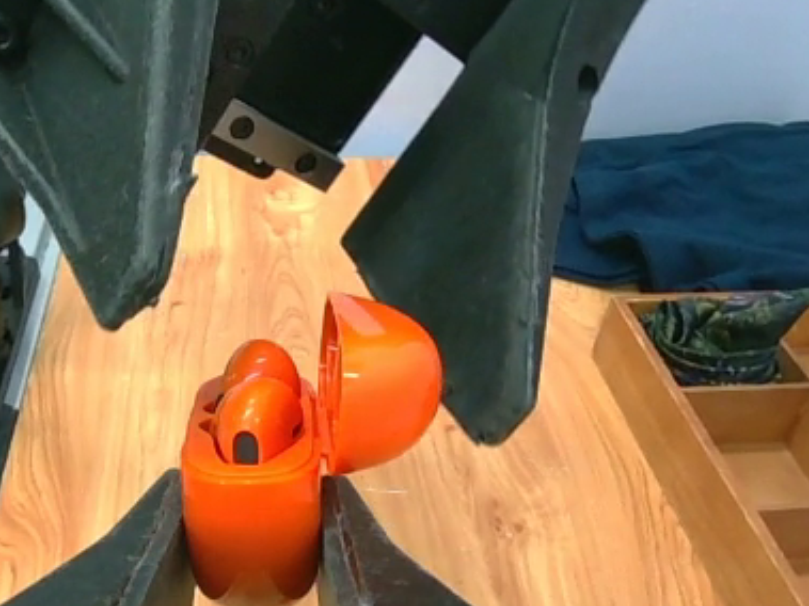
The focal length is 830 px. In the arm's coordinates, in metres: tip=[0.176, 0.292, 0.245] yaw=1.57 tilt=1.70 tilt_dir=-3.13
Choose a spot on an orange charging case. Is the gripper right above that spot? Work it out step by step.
Orange charging case: at (250, 517)
Spot straight below the gripper: (258, 494)
Offset right in the image ≈ -0.001 m
Offset up in the image ≈ -0.027 m
Image right, in the arm's axes = (cos(yaw), sin(yaw)) = (cos(1.57), sin(1.57)) = (0.001, 1.000)
Image up, in the arm's axes = (-sin(yaw), cos(yaw)) = (-1.000, 0.001)
Move = offset right × image right + offset up × image up = -0.001 × (0.001, 1.000) + (-0.027) × (-1.000, 0.001) = (0.027, -0.001) m
Target = tip + move = (0.176, 0.292) + (0.027, -0.001) = (0.203, 0.291) m
Distance to move = √(0.027² + (-0.001)²) = 0.027 m
Lined up (within 0.02 m)? 0.027 ≥ 0.02, so no
